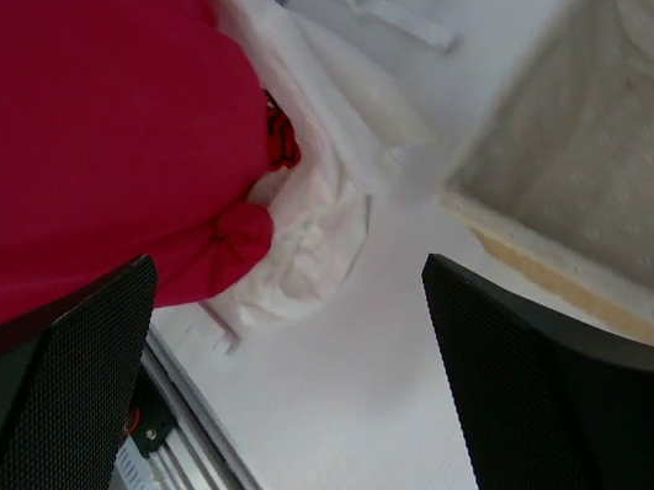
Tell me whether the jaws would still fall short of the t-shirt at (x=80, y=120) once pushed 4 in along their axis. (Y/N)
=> Y
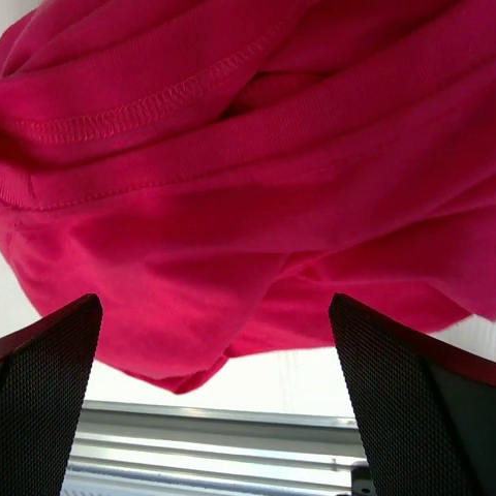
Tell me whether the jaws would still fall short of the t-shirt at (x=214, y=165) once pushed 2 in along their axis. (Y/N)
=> N
